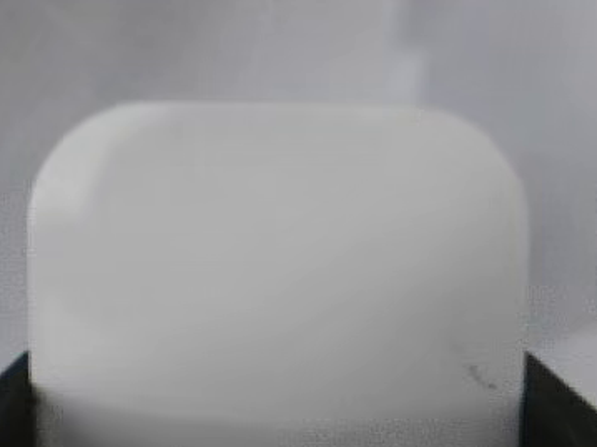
Judging by eye, the point at x=107, y=67 is 245 millimeters from the camera.
The camera is separated from the point at x=132, y=70 by 245 millimeters.
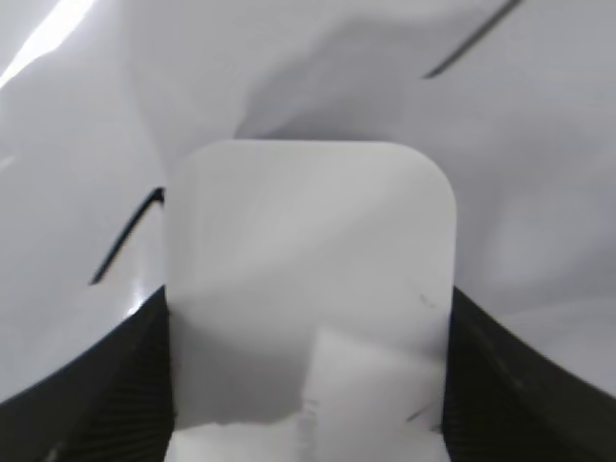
Judging by eye, the point at x=443, y=447 is 101 millimeters from the camera.
The camera is separated from the point at x=495, y=88 by 119 millimeters.
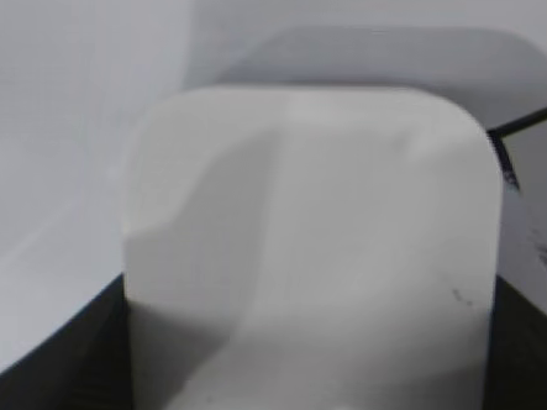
Judging by eye, the point at x=492, y=394 is 99 millimeters from the camera.
The camera is separated from the point at x=180, y=363 by 106 millimeters.
